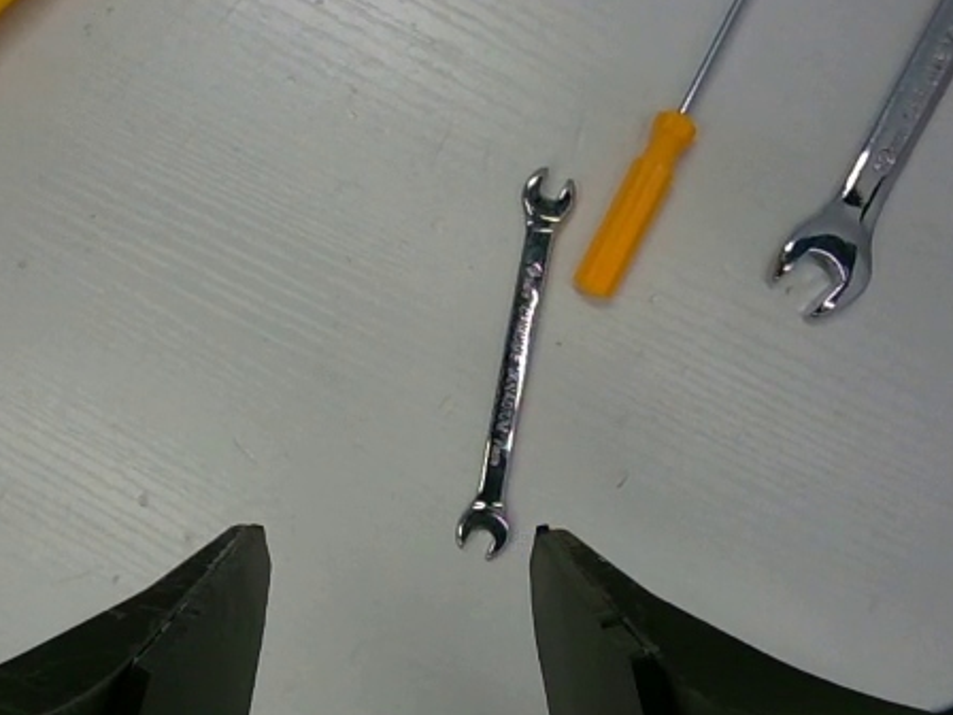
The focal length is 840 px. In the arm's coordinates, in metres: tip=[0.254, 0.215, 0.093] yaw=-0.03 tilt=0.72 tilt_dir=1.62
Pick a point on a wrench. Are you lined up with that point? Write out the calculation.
Wrench: at (483, 516)
Where the gripper would land if lowered vertically: (423, 458)
Offset right in the image: about 0.018 m
Offset up in the image: about -0.016 m
Image right, in the arm's axes = (cos(yaw), sin(yaw)) = (cos(-0.03), sin(-0.03)) = (1.000, -0.030)
Image up, in the arm's axes = (-sin(yaw), cos(yaw)) = (0.030, 1.000)
Move = offset right * image right + offset up * image up = 0.018 * (1.000, -0.030) + (-0.016) * (0.030, 1.000) = (0.018, -0.017) m
New position = tip + move = (0.254, 0.215) + (0.018, -0.017) = (0.272, 0.198) m
Distance to move = sqrt(0.018^2 + (-0.017)^2) = 0.025 m
Lined up (within 0.02 m)? 0.025 >= 0.02, so no
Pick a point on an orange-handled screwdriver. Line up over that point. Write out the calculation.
Orange-handled screwdriver: at (641, 196)
Where the gripper would land if lowered vertically: (423, 458)
Offset right in the image: about 0.057 m
Offset up in the image: about 0.071 m
Image right, in the arm's axes = (cos(yaw), sin(yaw)) = (cos(-0.03), sin(-0.03)) = (1.000, -0.030)
Image up, in the arm's axes = (-sin(yaw), cos(yaw)) = (0.030, 1.000)
Move = offset right * image right + offset up * image up = 0.057 * (1.000, -0.030) + 0.071 * (0.030, 1.000) = (0.059, 0.069) m
New position = tip + move = (0.254, 0.215) + (0.059, 0.069) = (0.313, 0.284) m
Distance to move = sqrt(0.059^2 + 0.069^2) = 0.091 m
Lined up to begin with (within 0.02 m)? 0.091 >= 0.02, so no
